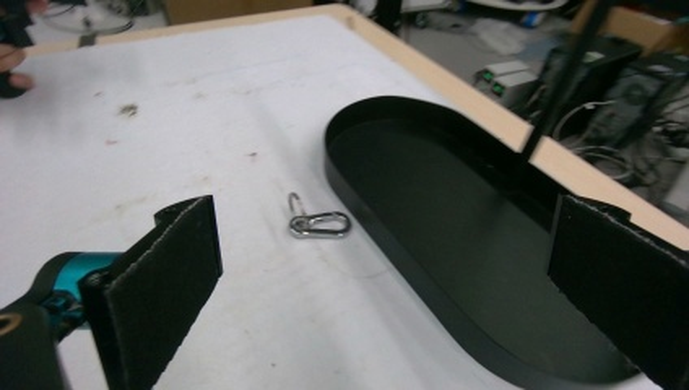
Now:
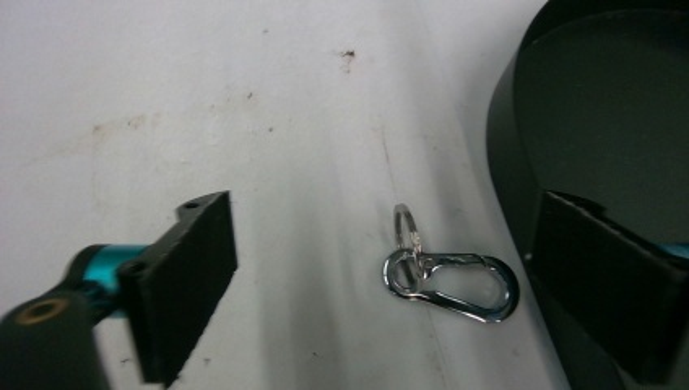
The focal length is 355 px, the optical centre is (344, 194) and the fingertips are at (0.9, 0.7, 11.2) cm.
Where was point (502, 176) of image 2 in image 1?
[335, 186]
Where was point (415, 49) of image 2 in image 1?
[284, 148]
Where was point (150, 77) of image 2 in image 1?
[146, 178]
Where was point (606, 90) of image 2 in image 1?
[371, 149]
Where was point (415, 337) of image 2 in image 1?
[311, 251]
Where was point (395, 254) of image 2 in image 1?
[293, 219]
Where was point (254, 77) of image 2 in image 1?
[206, 170]
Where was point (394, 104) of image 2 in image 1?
[279, 170]
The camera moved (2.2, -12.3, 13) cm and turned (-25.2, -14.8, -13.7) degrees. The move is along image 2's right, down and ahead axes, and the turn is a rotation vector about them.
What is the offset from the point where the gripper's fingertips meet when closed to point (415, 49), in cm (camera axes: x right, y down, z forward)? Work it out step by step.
In image 1: (284, 148)
Lens distortion: small
With the camera's turn undone = (284, 148) rotated by (25.2, 14.8, 13.7) degrees = (411, -35)
Shift in y = -35 − 49 = -84 px
Pixels from centre = -35 − 194 = -229 px
Depth = (focal length × move down − pixels from centre × move ahead) / shift = (355 × (-12.3) − (-229) × 13) / (-84) = (-4366.5 − (-2977)) / (-84) = -1389.5 / (-84) = 16.5 cm
Right of the camera = (x − centre x) × depth / focal length = (415 − 344) × 16.5 / 355 = 3.3 cm
Down from the camera = (y − centre y) × depth / focal length = (49 − 194) × 16.5 / 355 = -6.7 cm
Offset = (right, down, depth) − fingertips = (3.3, -6.7, 16.5) − (0.9, 0.7, 11.2) = (2.4, -7.4, 5.3) cm
Between the fingers? no
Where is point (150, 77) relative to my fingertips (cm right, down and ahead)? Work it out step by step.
In image 1: (146, 178)
Lens distortion: small
With the camera's turn undone = (146, 178) rotated by (25.2, 14.8, 13.7) degrees = (263, -22)
Shift in x = 263 − 150 = 113 px
Pixels from centre = 263 − 344 = -81 px
Depth = (focal length × move right − pixels from centre × move ahead) / shift = (355 × 2.2 − (-81) × 13) / 113 = (781 − (-1053)) / 113 = 1834 / 113 = 16.2 cm
Right of the camera = (x − centre x) × depth / focal length = (150 − 344) × 16.2 / 355 = -8.9 cm
Down from the camera = (y − centre y) × depth / focal length = (77 − 194) × 16.2 / 355 = -5.3 cm
Offset = (right, down, depth) − fingertips = (-8.9, -5.3, 16.2) − (0.9, 0.7, 11.2) = (-9.8, -6.0, 5.0) cm
Between the fingers? no
